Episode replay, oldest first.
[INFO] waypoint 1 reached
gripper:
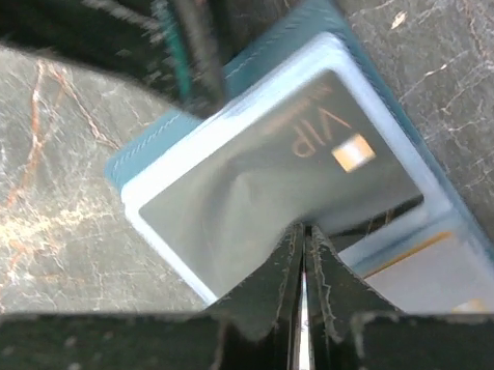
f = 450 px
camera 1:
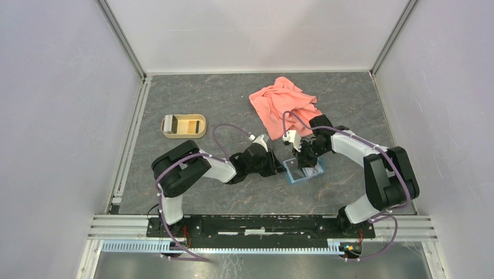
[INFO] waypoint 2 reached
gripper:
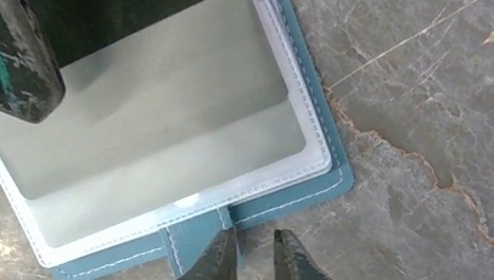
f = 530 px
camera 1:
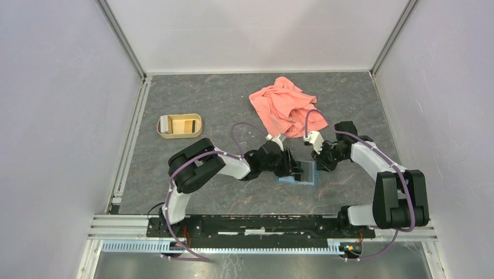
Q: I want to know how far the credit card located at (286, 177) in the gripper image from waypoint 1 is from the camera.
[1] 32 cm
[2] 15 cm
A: 2
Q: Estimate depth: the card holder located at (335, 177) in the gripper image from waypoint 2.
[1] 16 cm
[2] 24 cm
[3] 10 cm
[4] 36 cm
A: 1
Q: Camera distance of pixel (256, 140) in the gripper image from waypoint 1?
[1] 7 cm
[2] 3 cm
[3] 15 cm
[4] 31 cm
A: 3
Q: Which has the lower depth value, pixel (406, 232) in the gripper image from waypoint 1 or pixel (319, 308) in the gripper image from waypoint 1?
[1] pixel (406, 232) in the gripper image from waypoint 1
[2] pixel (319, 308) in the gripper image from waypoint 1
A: 2
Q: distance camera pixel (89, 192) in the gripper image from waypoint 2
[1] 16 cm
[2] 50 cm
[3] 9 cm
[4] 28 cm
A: 1
